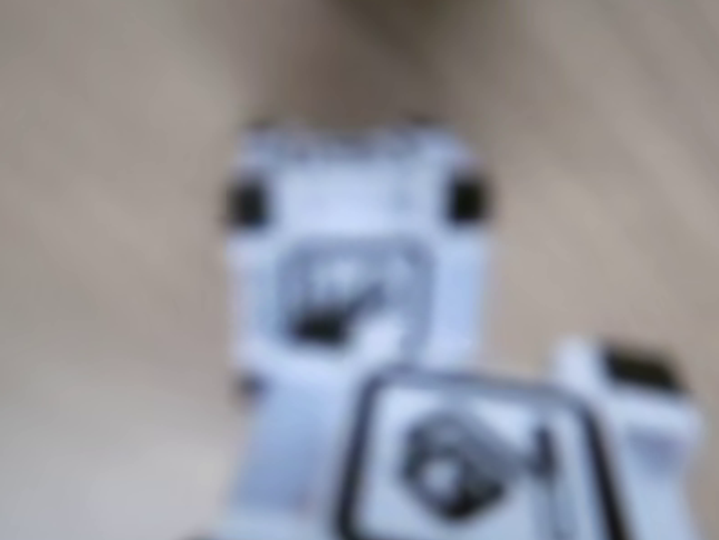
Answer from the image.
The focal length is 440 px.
> The spot at [567, 283] closer than the spot at [634, 46]?
Nope.
> please estimate depth for the spot at [455, 106]
Report lengths in meters. Just the number.
0.146
> Work out how far the spot at [602, 269] is from the camera's viewpoint. Report lengths in meters. Just the number.
0.168
> How far is the spot at [524, 241] from me, looking through this camera, in meters? Just the number.
0.163
> Length of the straight line joining the spot at [602, 269] and the spot at [634, 46], in meters? Just the number.
0.071
> Kindly provide the distance between the spot at [455, 106] and the spot at [163, 17]. Report lengths in meters. Just the number.
0.091
> How far from the camera would you say the spot at [163, 17] is, in meters? Just the number.
0.131
> Depth of the spot at [292, 71] from the viewer, in meters? Just the number.
0.139
